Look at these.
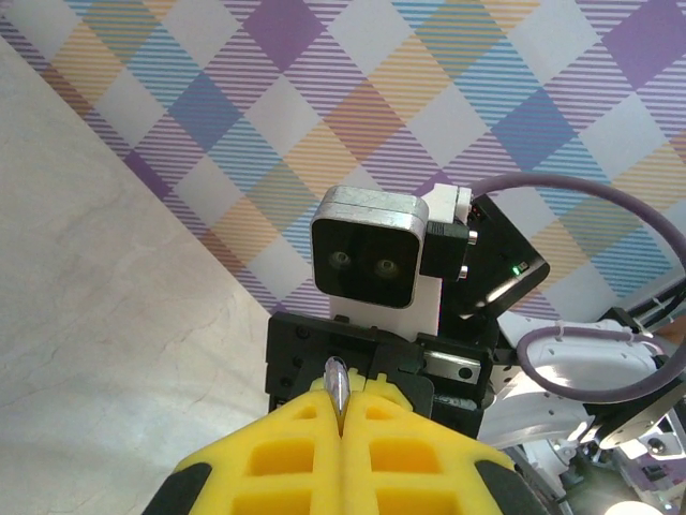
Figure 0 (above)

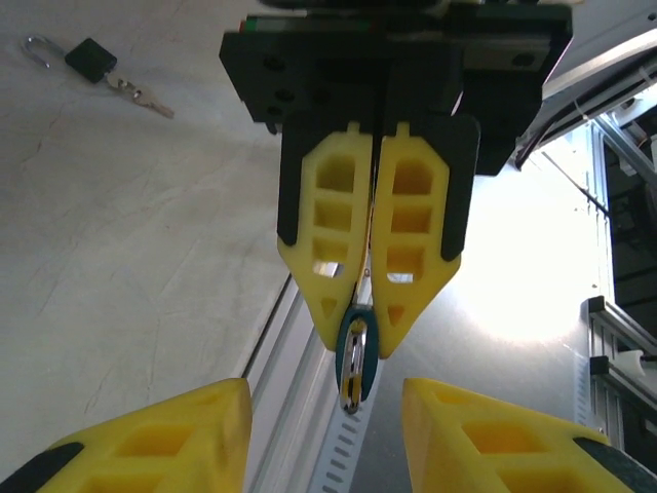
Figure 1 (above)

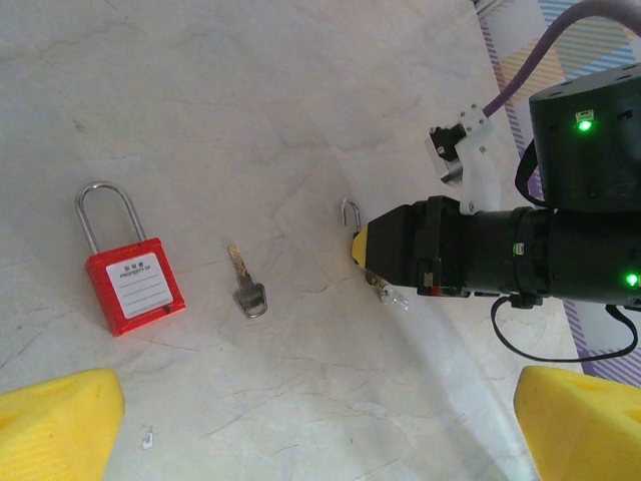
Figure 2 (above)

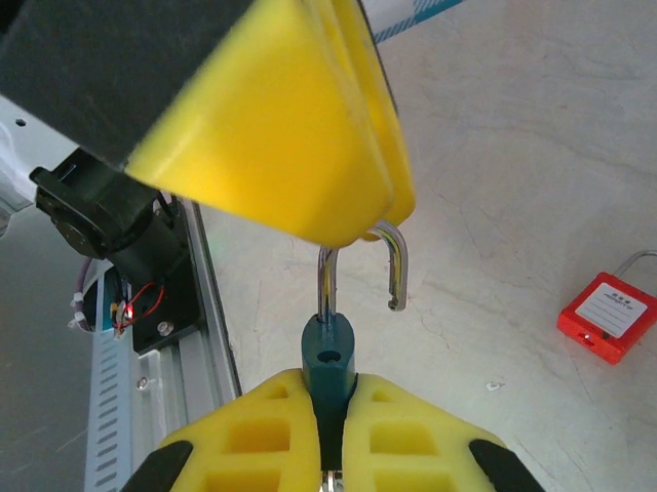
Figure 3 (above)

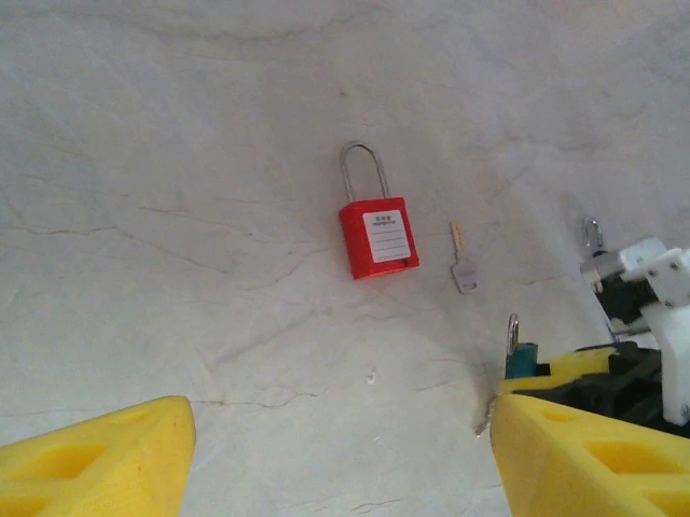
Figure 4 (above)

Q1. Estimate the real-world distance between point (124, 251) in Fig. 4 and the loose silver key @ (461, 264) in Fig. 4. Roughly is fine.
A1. The distance is about 8 inches.

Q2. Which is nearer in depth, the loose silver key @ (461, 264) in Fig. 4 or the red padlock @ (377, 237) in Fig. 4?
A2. It looks like the red padlock is nearer.

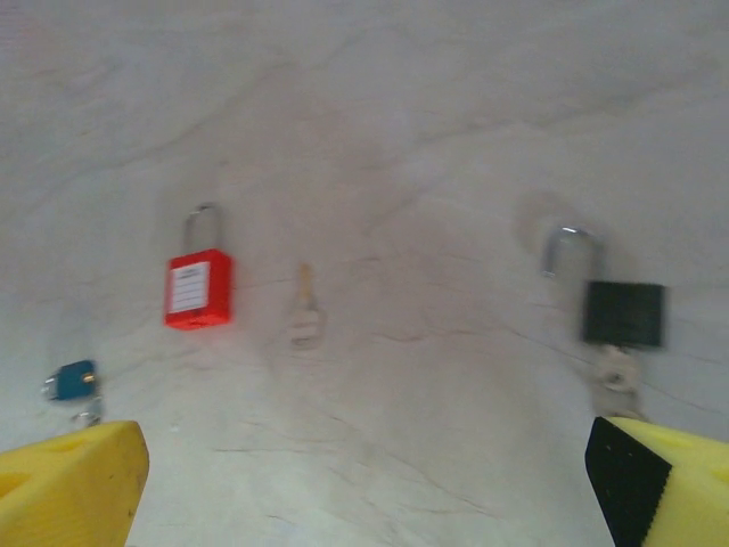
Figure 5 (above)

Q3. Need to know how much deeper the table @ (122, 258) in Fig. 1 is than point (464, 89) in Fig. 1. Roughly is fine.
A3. Looks like 8 inches.

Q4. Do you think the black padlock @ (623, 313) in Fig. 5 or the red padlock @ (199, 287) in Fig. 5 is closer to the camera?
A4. The black padlock, I think.

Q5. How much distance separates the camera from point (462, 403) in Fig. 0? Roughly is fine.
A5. 7 inches or so.

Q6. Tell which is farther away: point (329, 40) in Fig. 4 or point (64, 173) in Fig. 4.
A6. The farther one is point (329, 40) in Fig. 4.

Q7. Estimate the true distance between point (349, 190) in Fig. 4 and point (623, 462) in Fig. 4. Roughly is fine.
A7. ~9 inches

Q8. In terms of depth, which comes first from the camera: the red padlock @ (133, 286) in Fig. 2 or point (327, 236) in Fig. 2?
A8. The red padlock @ (133, 286) in Fig. 2 is the nearer one.

